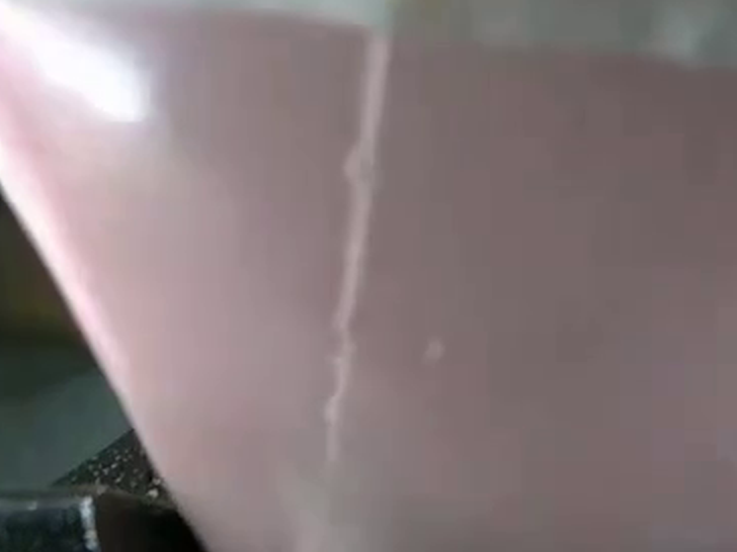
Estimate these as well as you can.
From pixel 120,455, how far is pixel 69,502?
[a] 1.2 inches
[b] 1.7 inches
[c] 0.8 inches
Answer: a
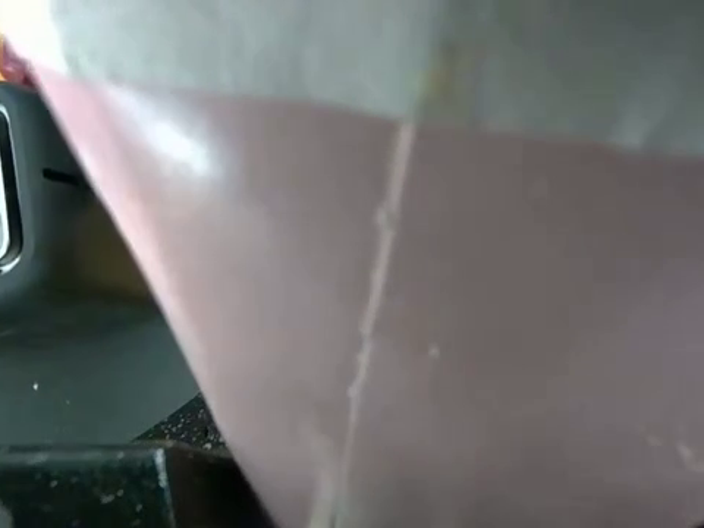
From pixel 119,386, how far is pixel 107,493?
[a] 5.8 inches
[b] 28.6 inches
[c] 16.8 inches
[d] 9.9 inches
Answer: c
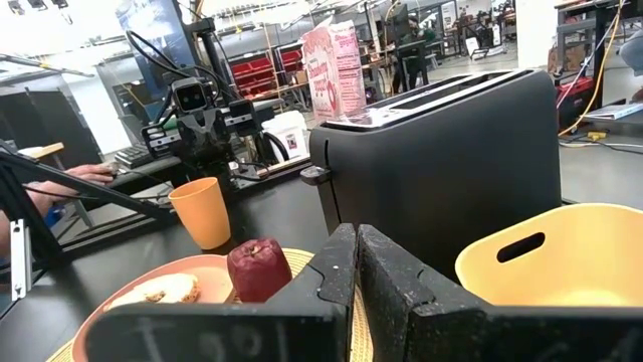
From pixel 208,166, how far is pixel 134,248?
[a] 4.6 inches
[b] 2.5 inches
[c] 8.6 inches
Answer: c
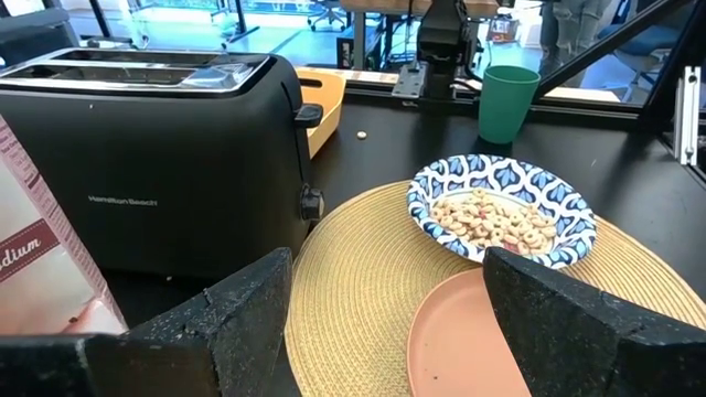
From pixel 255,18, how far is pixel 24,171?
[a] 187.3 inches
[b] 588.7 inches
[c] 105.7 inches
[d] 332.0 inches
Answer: a
